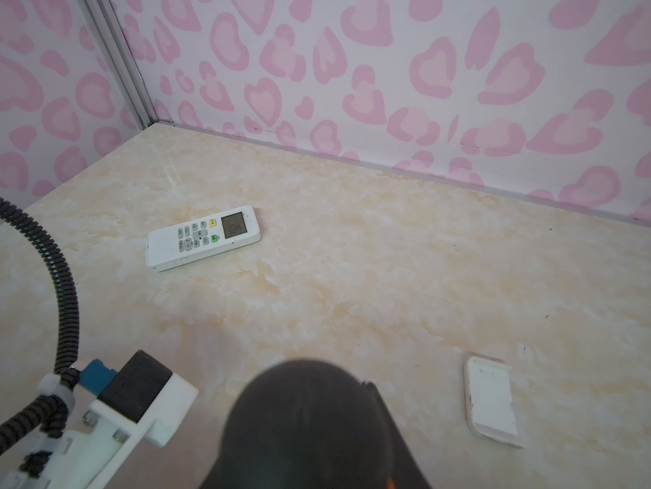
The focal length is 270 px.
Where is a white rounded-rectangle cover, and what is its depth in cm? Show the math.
Pixel: (491, 399)
Endpoints: (465, 405), (512, 397)
Size in pixels = sqrt((512 - 465)**2 + (405 - 397)**2) = 48 px
Physical size ~ 4.1 cm
Depth = focal length * physical size / size in pixels = 270 * 4.1 / 48 = 23.1 cm
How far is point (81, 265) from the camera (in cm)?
32.8
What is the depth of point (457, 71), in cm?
34.4
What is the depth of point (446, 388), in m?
0.230
